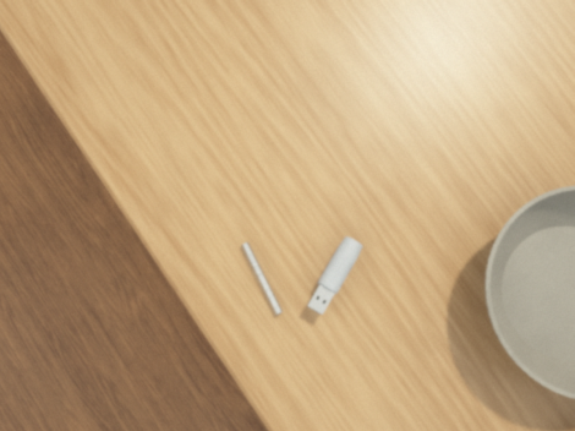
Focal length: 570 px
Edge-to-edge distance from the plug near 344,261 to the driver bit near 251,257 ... 12 mm
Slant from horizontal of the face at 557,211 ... 49 degrees
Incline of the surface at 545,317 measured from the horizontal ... 0 degrees
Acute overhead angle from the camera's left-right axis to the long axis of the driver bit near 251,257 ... 63 degrees
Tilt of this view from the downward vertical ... 10 degrees
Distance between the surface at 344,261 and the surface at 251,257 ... 45 mm
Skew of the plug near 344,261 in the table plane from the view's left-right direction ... 60 degrees
